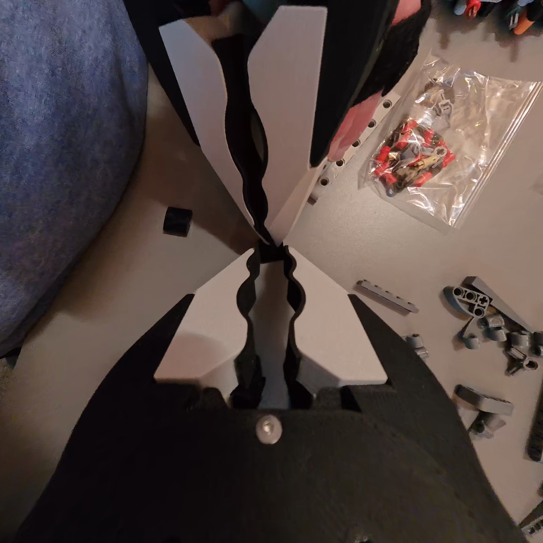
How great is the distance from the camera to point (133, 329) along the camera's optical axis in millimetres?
158

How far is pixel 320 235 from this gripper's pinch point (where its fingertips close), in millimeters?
34

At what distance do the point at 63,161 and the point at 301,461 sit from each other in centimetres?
16.4

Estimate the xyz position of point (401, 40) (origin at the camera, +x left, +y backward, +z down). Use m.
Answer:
(-0.042, -0.073, -0.074)

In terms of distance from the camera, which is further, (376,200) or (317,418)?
(376,200)

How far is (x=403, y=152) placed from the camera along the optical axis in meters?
0.15

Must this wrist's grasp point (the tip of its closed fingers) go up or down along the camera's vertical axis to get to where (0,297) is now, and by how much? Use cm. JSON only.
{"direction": "down", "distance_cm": 2.8}

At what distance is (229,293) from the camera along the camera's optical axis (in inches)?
3.70

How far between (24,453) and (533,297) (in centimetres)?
36.1

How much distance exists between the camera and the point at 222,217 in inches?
6.20

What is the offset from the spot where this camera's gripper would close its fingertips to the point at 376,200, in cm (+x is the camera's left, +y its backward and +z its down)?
(-7.1, -0.2, -3.3)

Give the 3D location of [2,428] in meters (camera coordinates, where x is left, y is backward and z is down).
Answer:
(0.187, -0.158, 0.109)

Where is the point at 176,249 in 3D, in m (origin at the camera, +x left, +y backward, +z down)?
(0.066, -0.158, -0.016)

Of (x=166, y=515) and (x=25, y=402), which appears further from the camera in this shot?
(x=25, y=402)

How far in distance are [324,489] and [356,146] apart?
17.0 cm

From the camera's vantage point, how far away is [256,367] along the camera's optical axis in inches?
6.11

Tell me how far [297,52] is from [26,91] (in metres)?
0.12

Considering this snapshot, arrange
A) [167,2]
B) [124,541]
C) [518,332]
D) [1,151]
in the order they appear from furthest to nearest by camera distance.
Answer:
1. [518,332]
2. [1,151]
3. [167,2]
4. [124,541]

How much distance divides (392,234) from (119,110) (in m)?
0.18

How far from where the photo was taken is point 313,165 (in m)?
0.09

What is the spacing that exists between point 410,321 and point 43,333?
0.25 meters

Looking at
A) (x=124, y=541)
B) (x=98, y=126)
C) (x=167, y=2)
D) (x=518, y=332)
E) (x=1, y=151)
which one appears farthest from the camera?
(x=518, y=332)

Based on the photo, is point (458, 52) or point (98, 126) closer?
point (98, 126)

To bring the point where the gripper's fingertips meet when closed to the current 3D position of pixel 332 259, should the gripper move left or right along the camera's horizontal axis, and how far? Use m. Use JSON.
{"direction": "right", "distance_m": 0.041}

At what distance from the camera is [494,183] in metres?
0.15

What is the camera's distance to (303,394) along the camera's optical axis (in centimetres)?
15.4

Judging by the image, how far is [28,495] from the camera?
15.7 centimetres
